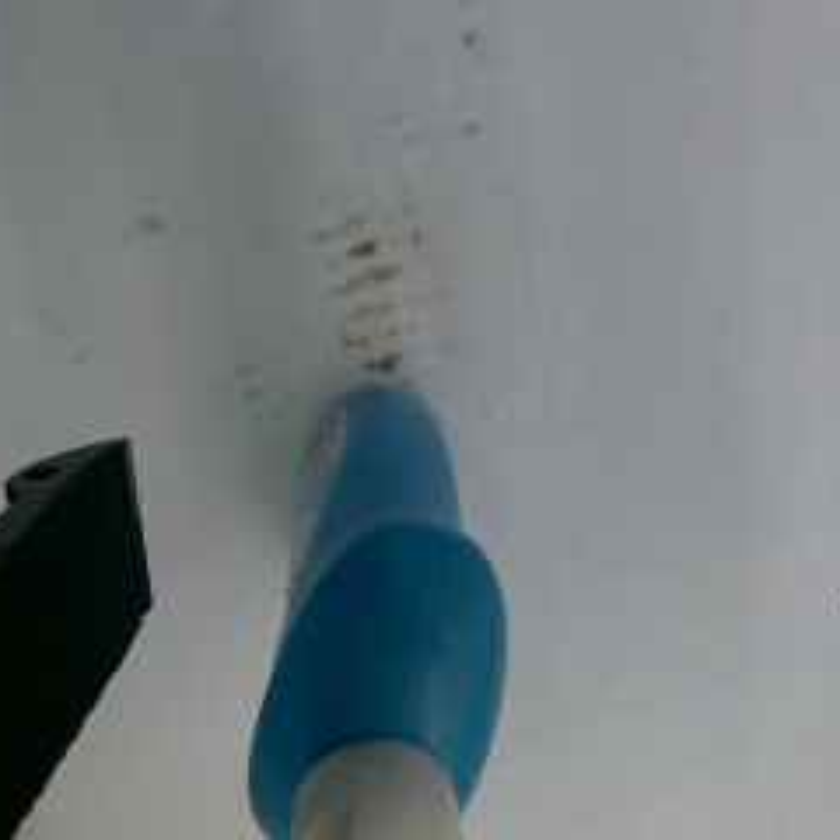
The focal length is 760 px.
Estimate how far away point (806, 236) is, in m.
0.312
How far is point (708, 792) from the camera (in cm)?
38.2
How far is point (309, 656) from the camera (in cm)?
15.5
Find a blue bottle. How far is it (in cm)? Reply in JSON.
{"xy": [376, 722], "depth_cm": 14.6}
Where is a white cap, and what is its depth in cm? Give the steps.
Pixel: (376, 789)
Endpoints: (299, 791), (453, 791)
Size in the image = 453 − 299 = 154 px
Real size ≈ 2.8 cm
Depth = focal length × real size ÷ size in the image = 760 × 2.8 ÷ 154 = 13.8 cm
